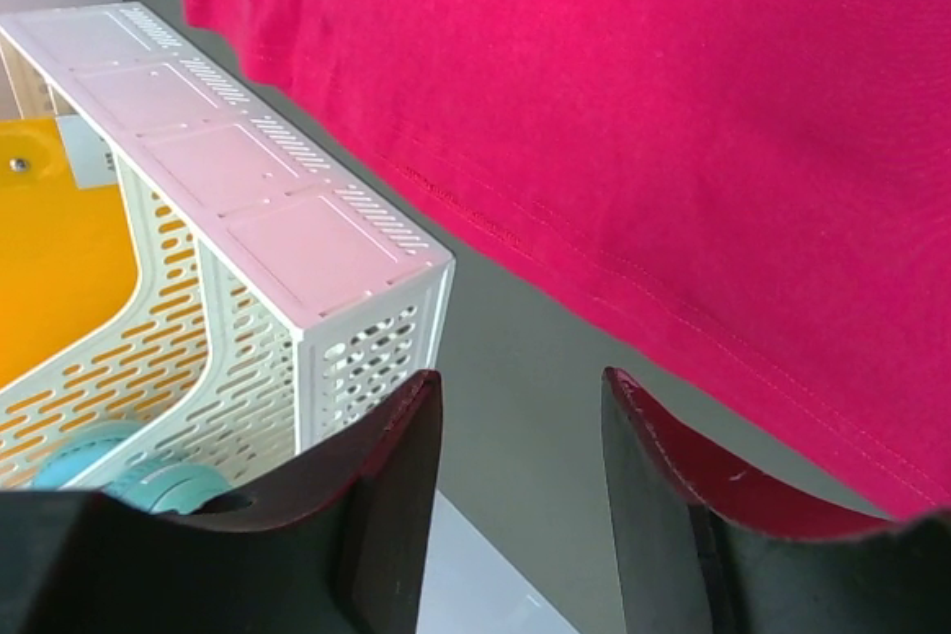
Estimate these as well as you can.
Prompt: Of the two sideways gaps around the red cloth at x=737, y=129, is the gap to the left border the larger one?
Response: yes

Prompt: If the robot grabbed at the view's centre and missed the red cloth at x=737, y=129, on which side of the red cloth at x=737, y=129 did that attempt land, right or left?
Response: left

